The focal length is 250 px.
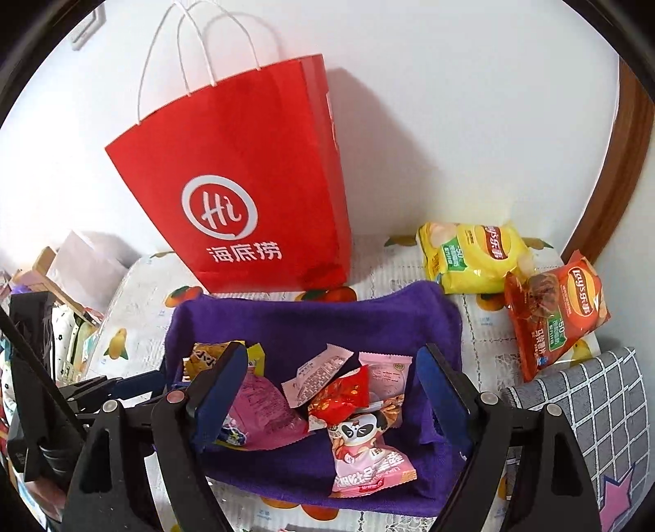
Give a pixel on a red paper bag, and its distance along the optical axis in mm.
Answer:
(254, 197), 212 mm

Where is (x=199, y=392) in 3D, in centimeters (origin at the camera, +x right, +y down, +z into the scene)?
(-4.6, 3.9, 7.1)

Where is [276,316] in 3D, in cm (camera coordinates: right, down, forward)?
(-6.7, 4.5, 29.0)

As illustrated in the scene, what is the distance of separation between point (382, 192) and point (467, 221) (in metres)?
0.150

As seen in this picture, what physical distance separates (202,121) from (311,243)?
0.161 meters

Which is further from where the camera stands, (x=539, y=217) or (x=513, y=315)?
(x=539, y=217)

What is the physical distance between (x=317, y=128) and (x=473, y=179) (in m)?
0.247

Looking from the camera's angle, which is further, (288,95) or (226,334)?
(226,334)

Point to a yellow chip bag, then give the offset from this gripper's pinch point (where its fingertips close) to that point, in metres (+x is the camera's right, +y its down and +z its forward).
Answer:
[471, 258], offset (0.169, -0.060, 0.146)

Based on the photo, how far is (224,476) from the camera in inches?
6.52

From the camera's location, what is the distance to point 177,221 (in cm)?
24.0

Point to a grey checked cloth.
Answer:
(594, 401)

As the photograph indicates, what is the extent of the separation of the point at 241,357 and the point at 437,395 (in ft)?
0.275

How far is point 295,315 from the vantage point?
0.933 ft

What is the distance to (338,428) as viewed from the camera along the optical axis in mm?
192

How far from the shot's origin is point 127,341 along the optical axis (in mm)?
318

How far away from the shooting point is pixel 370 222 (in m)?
0.377

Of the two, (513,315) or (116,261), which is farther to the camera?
(116,261)

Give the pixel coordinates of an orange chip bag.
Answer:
(561,311)

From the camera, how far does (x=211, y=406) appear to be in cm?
7.0

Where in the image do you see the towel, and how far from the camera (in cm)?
(328, 315), 27.8 cm

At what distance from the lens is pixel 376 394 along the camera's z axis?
0.208 meters
